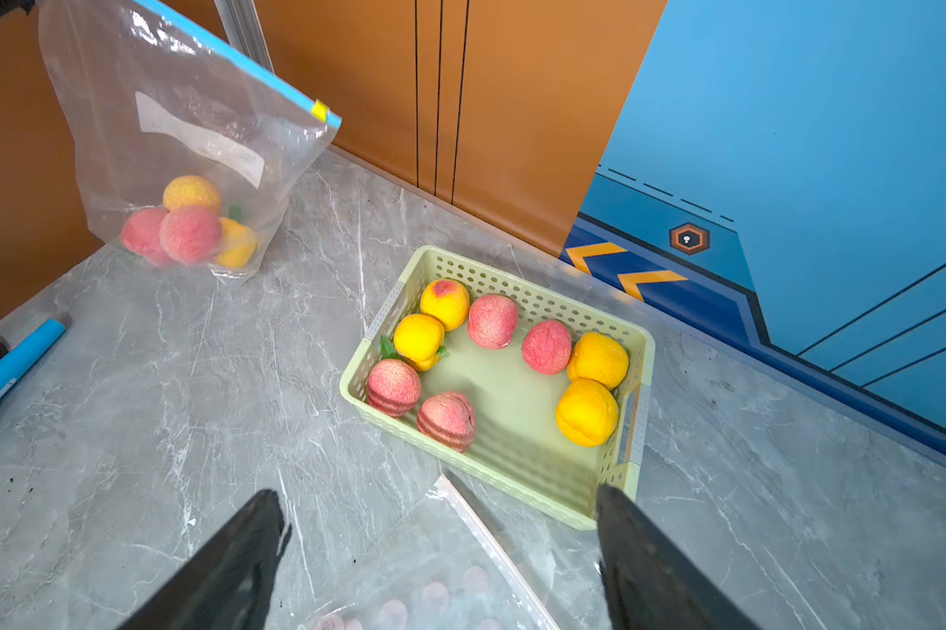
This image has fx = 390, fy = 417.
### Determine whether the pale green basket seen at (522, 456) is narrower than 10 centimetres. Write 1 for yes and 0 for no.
0

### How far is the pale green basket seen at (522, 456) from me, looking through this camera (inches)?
17.5

